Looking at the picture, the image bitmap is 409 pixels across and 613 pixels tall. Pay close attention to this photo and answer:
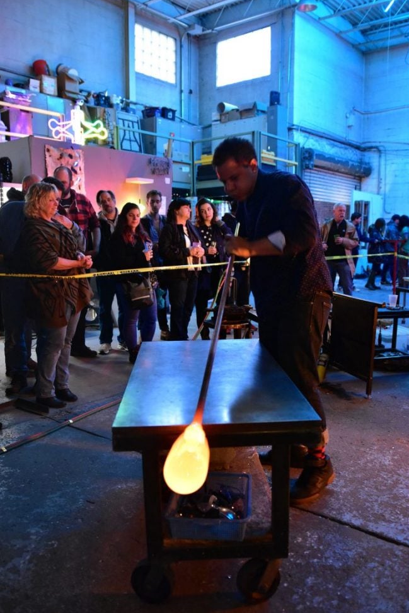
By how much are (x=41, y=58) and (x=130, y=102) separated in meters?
3.06

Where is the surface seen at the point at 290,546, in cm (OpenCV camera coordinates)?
(43, 121, 249)

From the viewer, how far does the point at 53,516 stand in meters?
2.75

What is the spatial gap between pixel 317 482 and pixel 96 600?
1.38 m

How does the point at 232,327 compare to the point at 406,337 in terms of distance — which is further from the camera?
the point at 406,337

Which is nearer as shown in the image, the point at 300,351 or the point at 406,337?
the point at 300,351

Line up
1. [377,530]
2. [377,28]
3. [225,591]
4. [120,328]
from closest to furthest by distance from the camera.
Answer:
1. [225,591]
2. [377,530]
3. [120,328]
4. [377,28]

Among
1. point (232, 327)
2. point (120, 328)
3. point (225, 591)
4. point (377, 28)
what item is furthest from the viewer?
point (377, 28)

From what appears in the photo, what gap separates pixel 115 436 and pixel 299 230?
4.56ft

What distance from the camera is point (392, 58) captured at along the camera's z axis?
62.1 feet

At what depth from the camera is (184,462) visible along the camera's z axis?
5.67 feet

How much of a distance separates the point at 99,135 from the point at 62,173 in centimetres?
701

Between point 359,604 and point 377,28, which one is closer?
point 359,604

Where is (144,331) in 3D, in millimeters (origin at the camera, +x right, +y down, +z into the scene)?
(-708, 299, 5850)

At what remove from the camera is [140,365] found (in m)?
2.65

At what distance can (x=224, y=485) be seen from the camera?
242 cm

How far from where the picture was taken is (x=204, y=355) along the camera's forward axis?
283cm

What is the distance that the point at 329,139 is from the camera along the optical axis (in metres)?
18.2

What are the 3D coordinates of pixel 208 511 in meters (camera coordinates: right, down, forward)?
(0.02, 0.89, 2.14)

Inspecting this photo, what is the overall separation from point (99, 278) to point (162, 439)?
4839 mm

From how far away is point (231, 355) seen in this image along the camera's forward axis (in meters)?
2.85

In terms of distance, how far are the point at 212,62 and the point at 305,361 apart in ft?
59.9

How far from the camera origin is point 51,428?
12.8 feet
